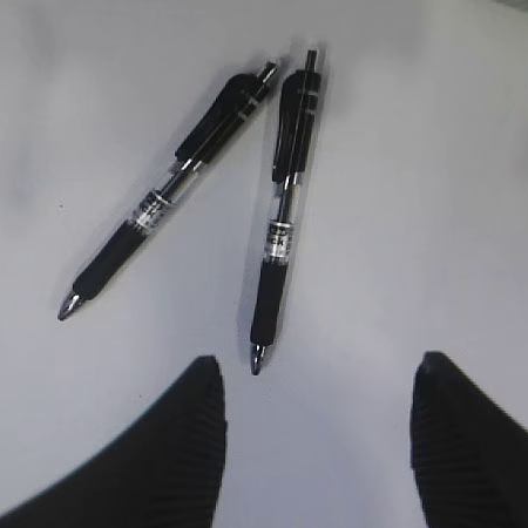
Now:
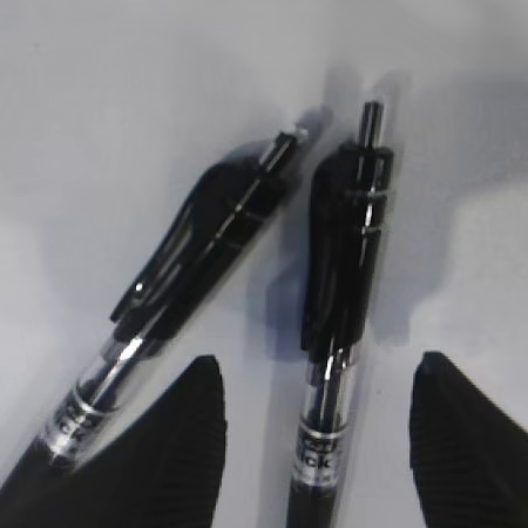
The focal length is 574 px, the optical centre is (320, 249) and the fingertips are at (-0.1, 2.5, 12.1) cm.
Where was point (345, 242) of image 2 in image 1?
[297, 116]
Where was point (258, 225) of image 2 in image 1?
[256, 107]
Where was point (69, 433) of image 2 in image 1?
[148, 212]
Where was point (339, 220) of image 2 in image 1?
[294, 105]
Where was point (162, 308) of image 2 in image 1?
[204, 144]
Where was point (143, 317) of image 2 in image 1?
[194, 149]
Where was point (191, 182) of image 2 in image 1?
[222, 84]
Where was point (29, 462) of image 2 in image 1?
[123, 230]
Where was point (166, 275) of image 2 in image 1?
[206, 130]
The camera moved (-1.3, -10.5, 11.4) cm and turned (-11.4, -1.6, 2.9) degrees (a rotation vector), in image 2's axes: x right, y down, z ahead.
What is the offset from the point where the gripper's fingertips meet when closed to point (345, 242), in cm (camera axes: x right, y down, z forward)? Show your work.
Same point in image 1: (297, 116)
Lens distortion: small
With the camera's turn undone = (297, 116) rotated by (11.4, 1.6, -2.9) degrees = (302, -11)
Shift in y = -11 - 242 = -253 px
Pixels from centre = -11 - 249 = -260 px
Depth = (focal length · move down - pixels from centre · move ahead) / shift = (574 · (-10.5) - (-260) · 11.4) / (-253) = (-6027 - (-2964)) / (-253) = -3063 / (-253) = 12.1 cm
Right of the camera = (x - centre x) · depth / focal length = (345 - 320) · 12.1 / 574 = 0.5 cm
Down from the camera = (y - centre y) · depth / focal length = (242 - 249) · 12.1 / 574 = -0.1 cm
From the fingertips = (right, down, depth) - fingertips = (0.5, -0.1, 12.1) - (-0.1, 2.5, 12.1) = (0.6, -2.6, 0.0) cm
Between the fingers? no
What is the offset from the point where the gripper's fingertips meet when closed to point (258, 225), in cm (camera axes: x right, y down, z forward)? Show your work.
Same point in image 1: (256, 107)
Lens distortion: small
With the camera's turn undone = (256, 107) rotated by (11.4, 1.6, -2.9) degrees = (258, -18)
Shift in y = -18 - 225 = -243 px
Pixels from centre = -18 - 249 = -267 px
Depth = (focal length · move down - pixels from centre · move ahead) / shift = (574 · (-10.5) - (-267) · 11.4) / (-243) = (-6027 - (-3043.8)) / (-243) = -2983.2 / (-243) = 12.3 cm
Right of the camera = (x - centre x) · depth / focal length = (258 - 320) · 12.3 / 574 = -1.3 cm
Down from the camera = (y - centre y) · depth / focal length = (225 - 249) · 12.3 / 574 = -0.5 cm
From the fingertips = (right, down, depth) - fingertips = (-1.3, -0.5, 12.3) - (-0.1, 2.5, 12.1) = (-1.2, -3.0, 0.2) cm
Between the fingers? no
